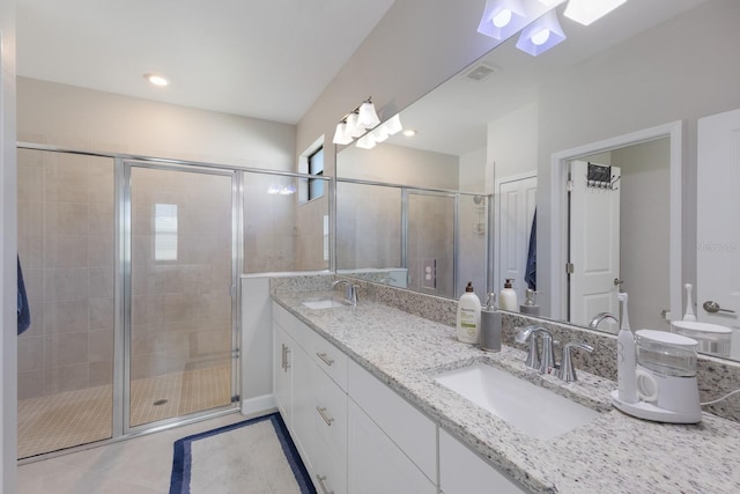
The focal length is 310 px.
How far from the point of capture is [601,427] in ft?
2.08

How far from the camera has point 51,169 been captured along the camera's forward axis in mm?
2430

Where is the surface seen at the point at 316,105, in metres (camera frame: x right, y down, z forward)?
(-0.51, -1.34, 2.95)

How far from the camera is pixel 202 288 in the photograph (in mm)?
2529

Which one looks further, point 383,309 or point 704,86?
point 383,309

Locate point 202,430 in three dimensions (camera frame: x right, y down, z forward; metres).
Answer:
(-1.10, 1.21, 2.05)

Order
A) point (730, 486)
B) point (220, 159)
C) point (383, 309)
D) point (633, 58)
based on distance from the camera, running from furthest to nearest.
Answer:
point (220, 159) → point (383, 309) → point (633, 58) → point (730, 486)

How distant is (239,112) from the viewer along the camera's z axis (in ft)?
10.4

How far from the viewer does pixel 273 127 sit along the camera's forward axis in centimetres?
340

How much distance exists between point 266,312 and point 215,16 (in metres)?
1.95

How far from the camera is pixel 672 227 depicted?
0.78 meters

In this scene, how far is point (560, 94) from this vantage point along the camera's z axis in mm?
1028

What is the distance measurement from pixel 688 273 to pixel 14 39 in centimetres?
226

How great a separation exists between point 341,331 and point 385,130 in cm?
127

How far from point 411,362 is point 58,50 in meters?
3.08

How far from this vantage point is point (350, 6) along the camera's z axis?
1843 mm

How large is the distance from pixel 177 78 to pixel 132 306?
1818mm

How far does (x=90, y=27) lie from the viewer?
1943mm

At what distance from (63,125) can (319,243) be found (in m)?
2.30

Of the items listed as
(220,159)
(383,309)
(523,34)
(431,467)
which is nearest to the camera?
(431,467)

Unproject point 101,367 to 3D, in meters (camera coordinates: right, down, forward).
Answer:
(-2.24, 1.00, 2.58)

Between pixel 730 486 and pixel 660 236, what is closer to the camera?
pixel 730 486

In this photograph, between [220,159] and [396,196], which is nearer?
[396,196]
